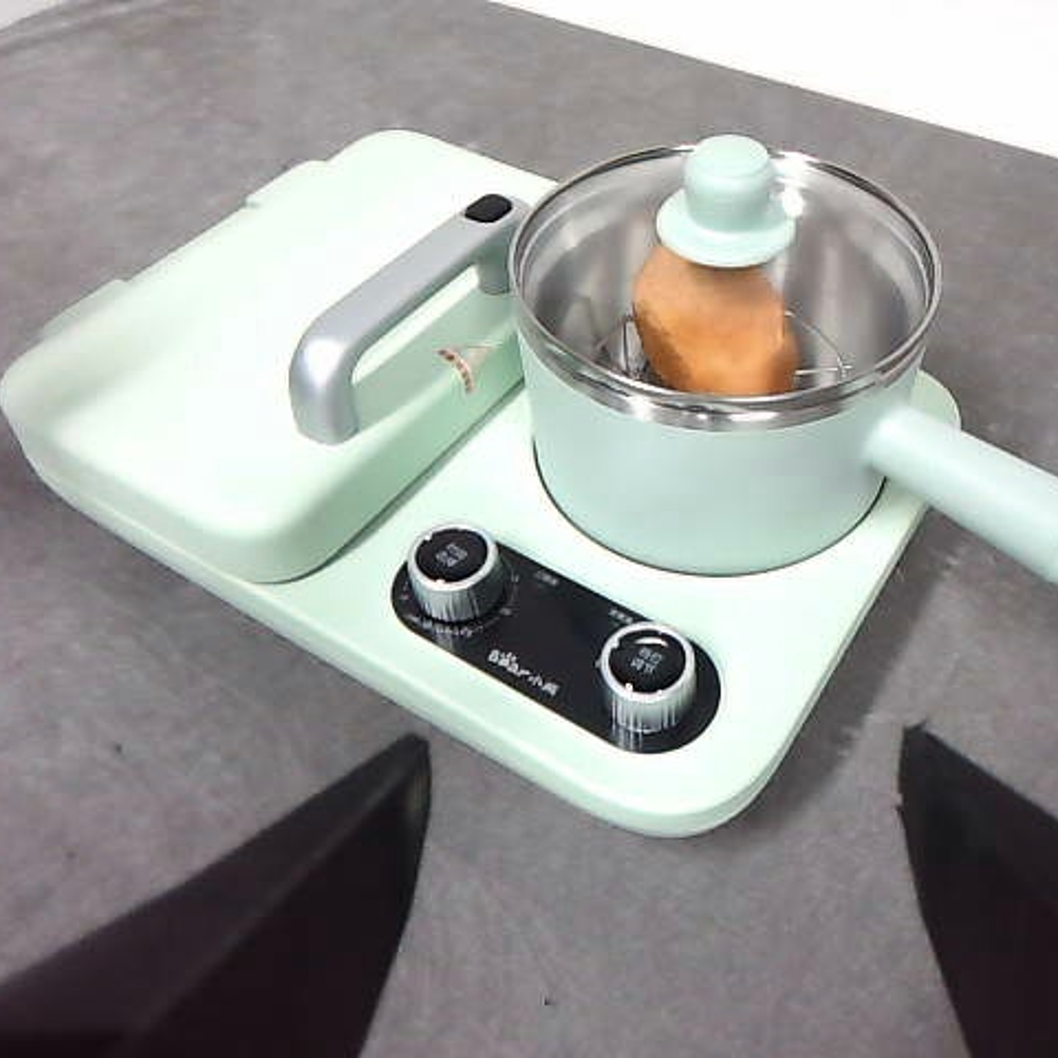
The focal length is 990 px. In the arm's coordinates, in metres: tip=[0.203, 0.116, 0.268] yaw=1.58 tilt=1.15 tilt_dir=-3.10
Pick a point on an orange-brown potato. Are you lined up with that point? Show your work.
Orange-brown potato: at (710, 320)
Where the gripper would land, going straight down: below the picture
Gap right in the picture ≈ 0.011 m
Gap up in the picture ≈ 0.232 m
Picture right, in the arm's axes = (cos(yaw), sin(yaw)) = (cos(1.58), sin(1.58)) = (-0.009, 1.000)
Picture up, in the arm's axes = (-sin(yaw), cos(yaw)) = (-1.000, -0.009)
Move = gap right × picture right + gap up × picture up = 0.011 × (-0.009, 1.000) + 0.232 × (-1.000, -0.009) = (-0.232, 0.009) m
New position = tip + move = (0.203, 0.116) + (-0.232, 0.009) = (-0.029, 0.125) m
Distance to move = √((-0.232)² + 0.009²) = 0.232 m
Lined up (within 0.02 m)? 0.232 ≥ 0.02, so no
